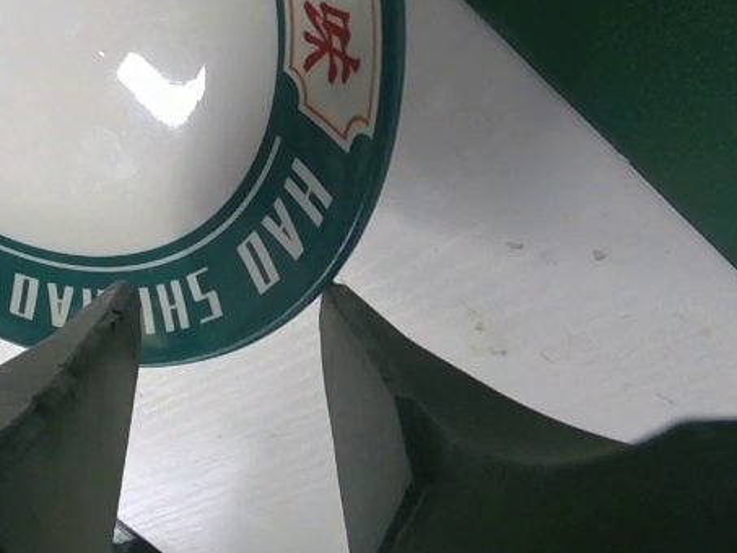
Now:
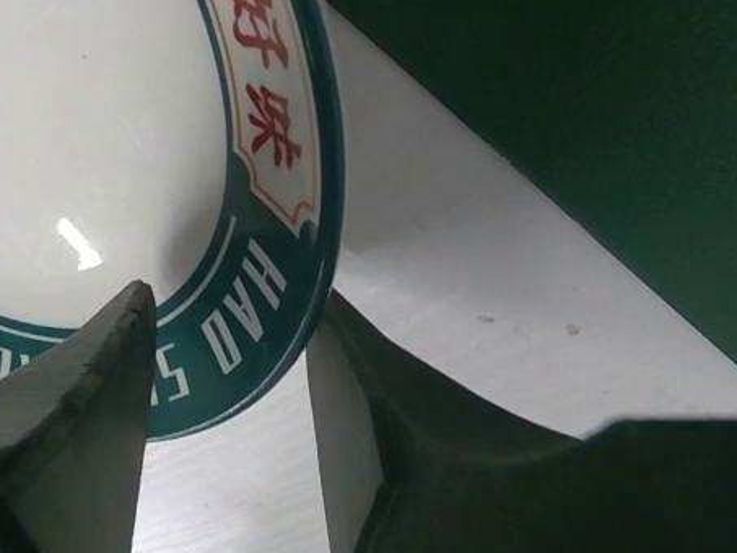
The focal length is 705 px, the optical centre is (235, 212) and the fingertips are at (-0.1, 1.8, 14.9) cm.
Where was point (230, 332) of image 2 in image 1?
[268, 252]
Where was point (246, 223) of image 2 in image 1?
[291, 143]
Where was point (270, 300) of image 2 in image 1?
[313, 217]
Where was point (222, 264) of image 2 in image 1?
[263, 185]
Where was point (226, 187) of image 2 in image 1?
[273, 108]
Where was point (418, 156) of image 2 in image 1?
[462, 83]
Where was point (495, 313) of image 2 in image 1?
[524, 239]
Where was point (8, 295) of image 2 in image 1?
[37, 224]
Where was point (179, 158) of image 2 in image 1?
[223, 83]
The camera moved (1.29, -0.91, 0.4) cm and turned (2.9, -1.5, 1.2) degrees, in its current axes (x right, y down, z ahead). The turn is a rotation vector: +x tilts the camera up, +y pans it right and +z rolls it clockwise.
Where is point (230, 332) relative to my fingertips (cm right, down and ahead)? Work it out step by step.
Same point in image 1: (268, 252)
Lens distortion: small
Corrected for the turn = (268, 252) rotated by (-2.9, 1.5, -1.2) degrees = (288, 287)
Disparity in x = 288 − 230 = 58 px
Pixels from centre = 288 − 235 = 53 px
Depth = (focal length × move right − pixels from centre × move ahead) ÷ disparity = (705 × 1.29 − 53 × 0.4) ÷ 58 = (909.45 − 21.2) ÷ 58 = 888.25 ÷ 58 = 15.3 cm
Right of the camera = (x − centre x) × depth ÷ focal length = (230 − 235) × 15.3 ÷ 705 = -0.1 cm
Down from the camera = (y − centre y) × depth ÷ focal length = (332 − 212) × 15.3 ÷ 705 = 2.6 cm
Offset = (right, down, depth) − fingertips = (-0.1, 2.6, 15.3) − (-0.1, 1.8, 14.9) = (0.0, 0.8, 0.4) cm
Between the fingers? yes
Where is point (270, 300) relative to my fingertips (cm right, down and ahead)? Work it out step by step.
Same point in image 1: (313, 217)
Lens distortion: small
Corrected for the turn = (313, 217) rotated by (-2.9, 1.5, -1.2) degrees = (332, 251)
Disparity in x = 332 − 270 = 62 px
Pixels from centre = 332 − 235 = 97 px
Depth = (focal length × move right − pixels from centre × move ahead) ÷ disparity = (705 × 1.29 − 97 × 0.4) ÷ 62 = (909.45 − 38.8) ÷ 62 = 870.65 ÷ 62 = 14.0 cm
Right of the camera = (x − centre x) × depth ÷ focal length = (270 − 235) × 14.0 ÷ 705 = 0.7 cm
Down from the camera = (y − centre y) × depth ÷ focal length = (300 − 212) × 14.0 ÷ 705 = 1.7 cm
Offset = (right, down, depth) − fingertips = (0.7, 1.7, 14.0) − (-0.1, 1.8, 14.9) = (0.8, -0.1, -0.9) cm
Between the fingers? yes
